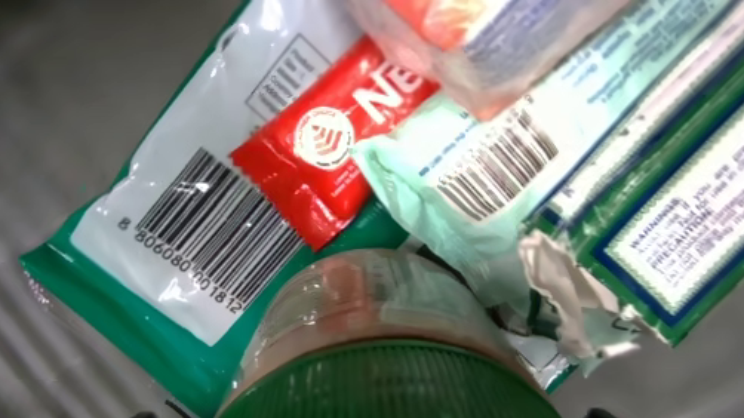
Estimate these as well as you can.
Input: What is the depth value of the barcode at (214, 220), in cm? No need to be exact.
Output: About 13 cm
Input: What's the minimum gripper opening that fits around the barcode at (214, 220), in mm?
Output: About 36 mm
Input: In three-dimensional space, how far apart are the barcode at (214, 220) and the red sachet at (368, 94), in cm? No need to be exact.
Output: About 5 cm
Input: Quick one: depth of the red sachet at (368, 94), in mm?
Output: About 115 mm
